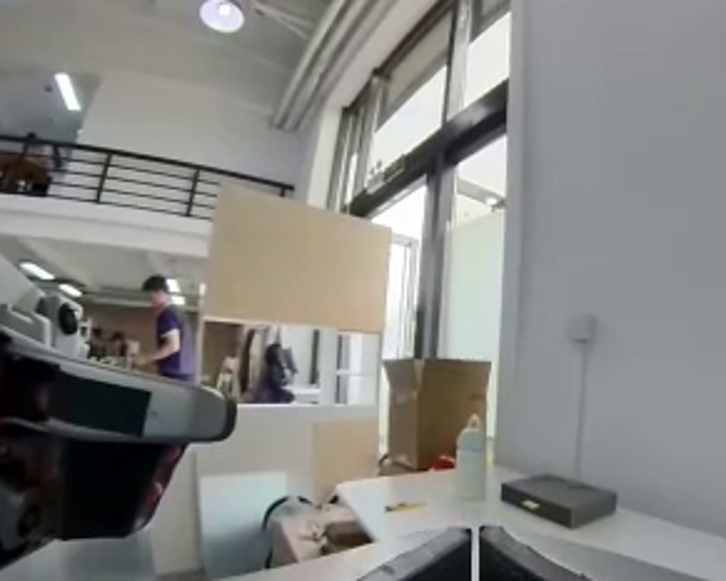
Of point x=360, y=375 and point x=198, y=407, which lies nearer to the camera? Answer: Point x=198, y=407.
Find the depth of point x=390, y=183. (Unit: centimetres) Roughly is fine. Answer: Approximately 323 centimeters.
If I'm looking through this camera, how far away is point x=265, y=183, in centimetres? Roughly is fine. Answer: Approximately 603 centimeters.
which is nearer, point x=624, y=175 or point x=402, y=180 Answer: Point x=624, y=175.
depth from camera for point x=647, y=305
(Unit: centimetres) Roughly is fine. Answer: Approximately 83 centimeters.
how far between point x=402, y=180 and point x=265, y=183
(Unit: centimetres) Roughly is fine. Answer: Approximately 360 centimeters.
